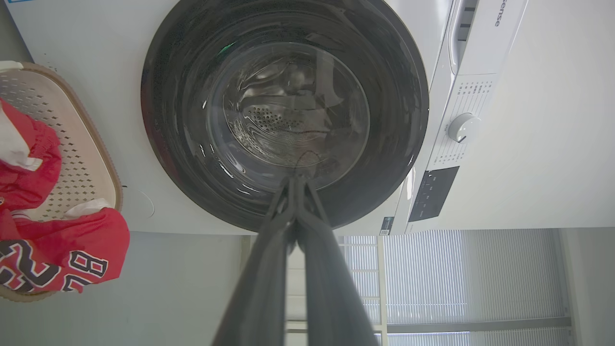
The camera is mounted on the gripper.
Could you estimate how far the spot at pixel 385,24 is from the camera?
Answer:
Somewhere near 323 mm.
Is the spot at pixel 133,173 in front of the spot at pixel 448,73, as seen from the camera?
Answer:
no
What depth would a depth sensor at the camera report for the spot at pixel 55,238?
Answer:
The depth is 315 mm.
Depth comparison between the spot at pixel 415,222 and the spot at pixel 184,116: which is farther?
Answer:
The spot at pixel 415,222.
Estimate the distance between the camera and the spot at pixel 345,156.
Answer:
491 mm or so.
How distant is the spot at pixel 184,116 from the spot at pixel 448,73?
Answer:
Straight line: 450 mm.
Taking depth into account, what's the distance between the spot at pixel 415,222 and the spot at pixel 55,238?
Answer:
That's roughly 687 mm.
